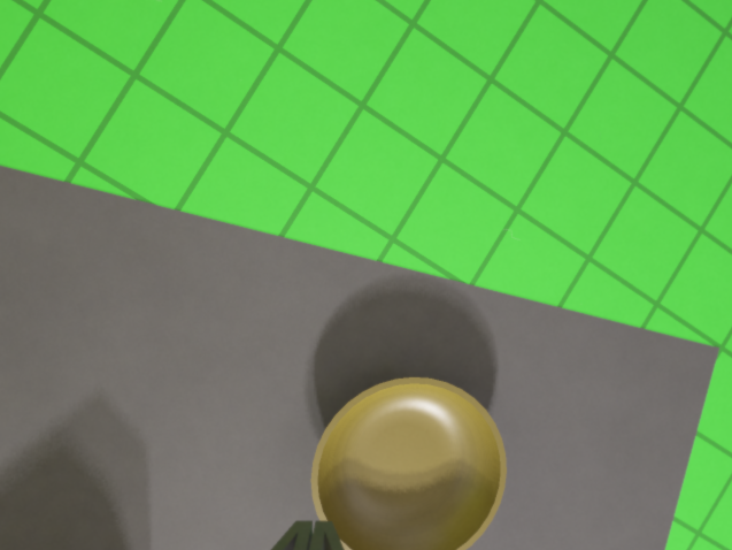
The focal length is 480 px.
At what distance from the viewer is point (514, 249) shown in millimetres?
249

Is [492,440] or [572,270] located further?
[572,270]

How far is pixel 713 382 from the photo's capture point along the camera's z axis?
10.53 inches

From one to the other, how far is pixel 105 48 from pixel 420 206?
0.536 ft

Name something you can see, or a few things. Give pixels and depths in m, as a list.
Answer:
- bowl [409,468]: 0.243 m

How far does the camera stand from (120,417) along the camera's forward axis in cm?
22.8

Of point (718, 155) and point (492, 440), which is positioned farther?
point (718, 155)

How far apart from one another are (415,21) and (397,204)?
0.090 m

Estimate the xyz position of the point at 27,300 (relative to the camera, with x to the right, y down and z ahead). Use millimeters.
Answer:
(-156, 12, 220)

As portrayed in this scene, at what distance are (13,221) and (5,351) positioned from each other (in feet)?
0.196

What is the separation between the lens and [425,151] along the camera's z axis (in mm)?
240

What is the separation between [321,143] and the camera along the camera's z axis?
233 mm

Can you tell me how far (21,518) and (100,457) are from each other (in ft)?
0.148

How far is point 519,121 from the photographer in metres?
0.245

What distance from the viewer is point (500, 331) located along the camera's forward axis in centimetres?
25.0

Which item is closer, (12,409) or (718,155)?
(12,409)

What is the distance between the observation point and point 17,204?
21.8 centimetres

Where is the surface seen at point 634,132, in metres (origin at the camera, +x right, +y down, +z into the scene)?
(0.143, -0.075, 0.253)
